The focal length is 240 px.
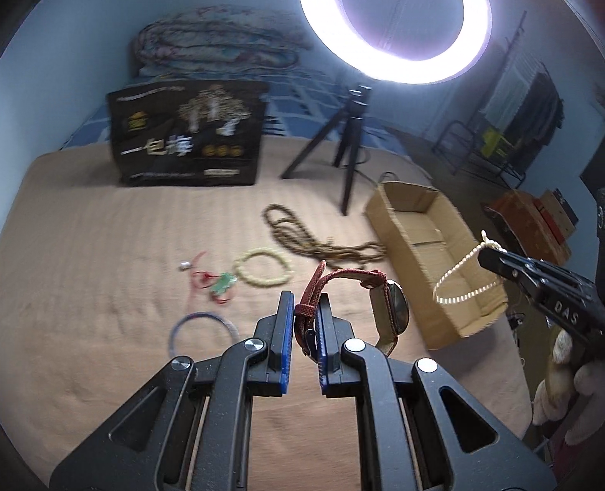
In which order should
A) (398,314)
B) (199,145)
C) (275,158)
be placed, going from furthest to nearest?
1. (275,158)
2. (199,145)
3. (398,314)

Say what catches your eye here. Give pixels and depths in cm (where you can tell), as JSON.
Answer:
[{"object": "pale bead bracelet", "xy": [263, 268]}, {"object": "blue bangle", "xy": [204, 329]}, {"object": "tan bedspread", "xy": [91, 266]}, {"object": "red-cord charm", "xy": [221, 285]}, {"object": "long brown bead necklace", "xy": [302, 235]}, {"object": "wristwatch", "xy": [392, 310], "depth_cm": 10.9}]

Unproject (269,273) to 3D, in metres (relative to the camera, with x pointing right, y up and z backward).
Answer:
(-0.039, -0.033, -0.279)

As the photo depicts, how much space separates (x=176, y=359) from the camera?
0.066 m

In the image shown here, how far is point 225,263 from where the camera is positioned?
10.67 inches

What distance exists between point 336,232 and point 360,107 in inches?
7.47

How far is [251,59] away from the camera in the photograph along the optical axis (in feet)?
2.418

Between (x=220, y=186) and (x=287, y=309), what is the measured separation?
0.968ft

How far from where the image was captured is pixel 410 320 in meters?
0.286

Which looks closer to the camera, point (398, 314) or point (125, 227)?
point (398, 314)

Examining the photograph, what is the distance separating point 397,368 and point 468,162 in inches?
101.61

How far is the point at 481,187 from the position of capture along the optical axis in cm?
162.7

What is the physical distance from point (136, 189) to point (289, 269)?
0.267 m

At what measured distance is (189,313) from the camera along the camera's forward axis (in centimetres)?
22.3

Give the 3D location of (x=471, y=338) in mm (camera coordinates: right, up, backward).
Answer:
(276, -154, -292)

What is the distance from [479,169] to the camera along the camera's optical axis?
1893 mm

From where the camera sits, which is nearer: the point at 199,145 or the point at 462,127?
the point at 199,145

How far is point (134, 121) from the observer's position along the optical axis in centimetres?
23.3
